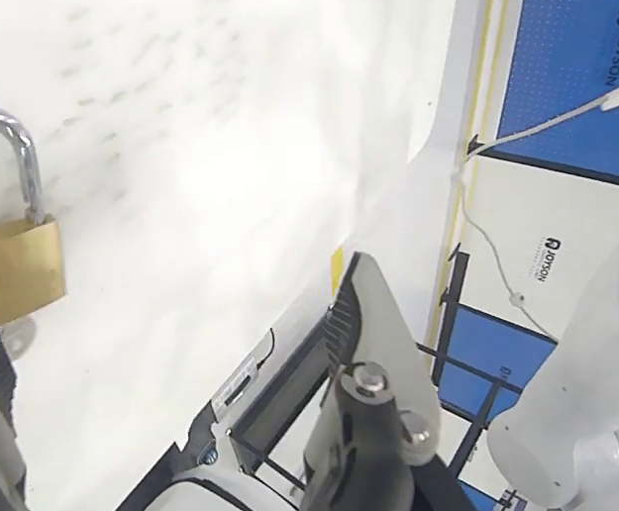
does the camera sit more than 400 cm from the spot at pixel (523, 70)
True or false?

false

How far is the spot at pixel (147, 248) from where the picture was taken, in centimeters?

21.8 cm

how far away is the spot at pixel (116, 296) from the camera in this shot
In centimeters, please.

21.2 cm

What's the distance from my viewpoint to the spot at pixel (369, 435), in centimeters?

8.7 cm

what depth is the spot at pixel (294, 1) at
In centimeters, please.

25.4 cm

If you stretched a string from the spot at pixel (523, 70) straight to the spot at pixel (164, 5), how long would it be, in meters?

3.318 m

